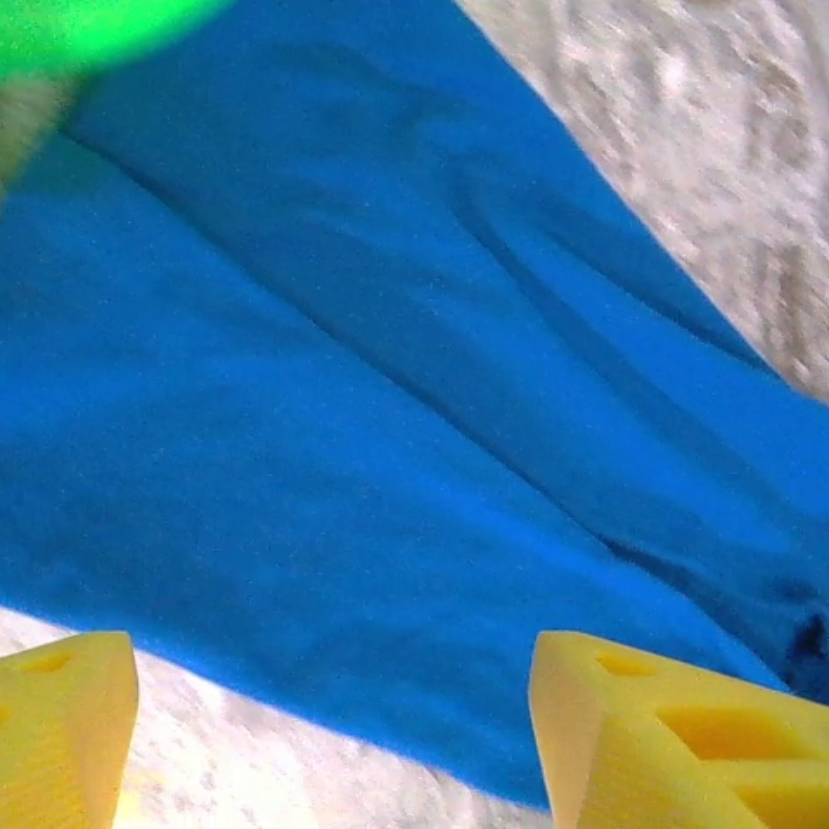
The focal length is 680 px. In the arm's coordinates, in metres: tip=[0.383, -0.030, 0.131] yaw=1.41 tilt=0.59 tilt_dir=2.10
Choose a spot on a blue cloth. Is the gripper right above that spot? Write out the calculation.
Blue cloth: pixel (312, 383)
Spot straight below the gripper: (152, 509)
Offset right in the picture ≈ 0.050 m
Offset up in the picture ≈ 0.034 m
Picture right, in the arm's axes = (cos(yaw), sin(yaw)) = (cos(1.41), sin(1.41)) = (0.160, 0.987)
Picture up, in the arm's axes = (-sin(yaw), cos(yaw)) = (-0.987, 0.160)
Move = offset right × picture right + offset up × picture up = 0.050 × (0.160, 0.987) + 0.034 × (-0.987, 0.160) = (-0.026, 0.055) m
New position = tip + move = (0.383, -0.030) + (-0.026, 0.055) = (0.357, 0.025) m
Length of the move = √((-0.026)² + 0.055²) = 0.061 m
Lined up (within 0.02 m)? 0.061 ≥ 0.02, so no
